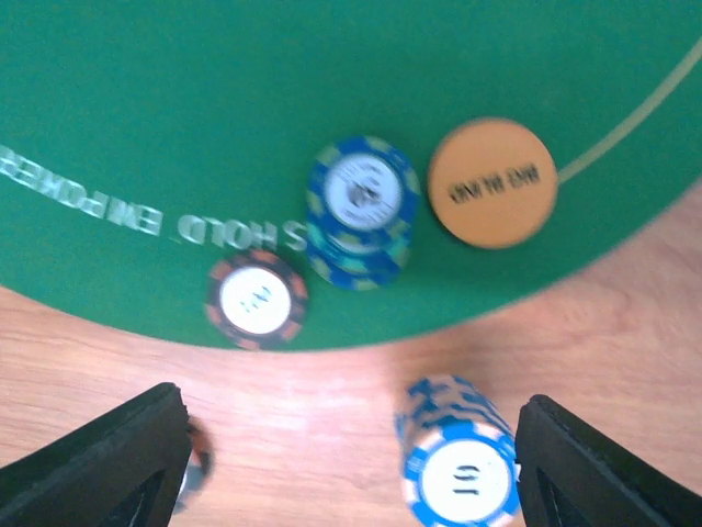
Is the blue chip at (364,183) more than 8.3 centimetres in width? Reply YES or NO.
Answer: NO
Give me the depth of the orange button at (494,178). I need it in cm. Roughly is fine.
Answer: 17 centimetres.
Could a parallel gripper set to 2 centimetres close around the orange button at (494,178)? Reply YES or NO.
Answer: NO
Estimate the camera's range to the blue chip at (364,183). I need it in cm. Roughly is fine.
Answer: The blue chip at (364,183) sits about 16 centimetres away.
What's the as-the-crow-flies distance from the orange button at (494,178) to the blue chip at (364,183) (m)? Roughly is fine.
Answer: Best guess: 0.05 metres.
